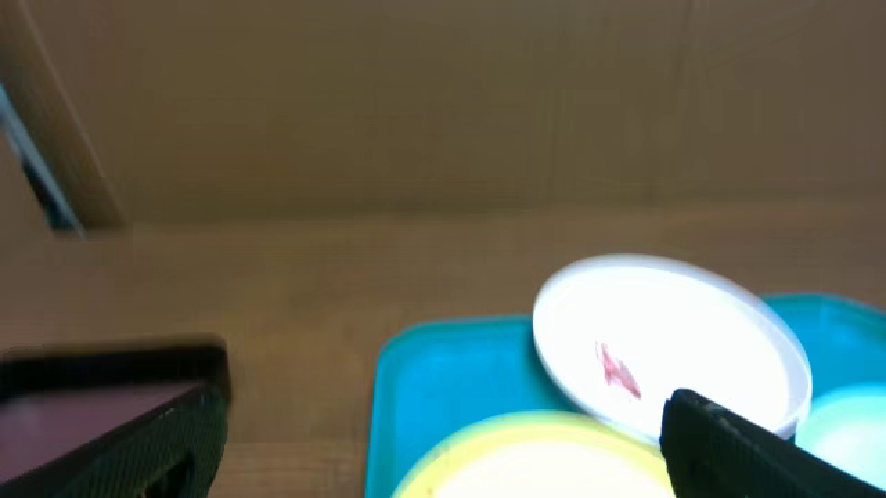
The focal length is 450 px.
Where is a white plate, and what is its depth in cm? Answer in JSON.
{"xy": [670, 345], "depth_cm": 34.5}
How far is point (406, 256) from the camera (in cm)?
51.9
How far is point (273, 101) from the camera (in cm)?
54.5
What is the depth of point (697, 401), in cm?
8.5
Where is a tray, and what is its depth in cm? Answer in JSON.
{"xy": [443, 388], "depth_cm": 33.2}
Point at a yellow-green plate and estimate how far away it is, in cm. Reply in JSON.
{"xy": [539, 464], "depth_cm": 26.9}
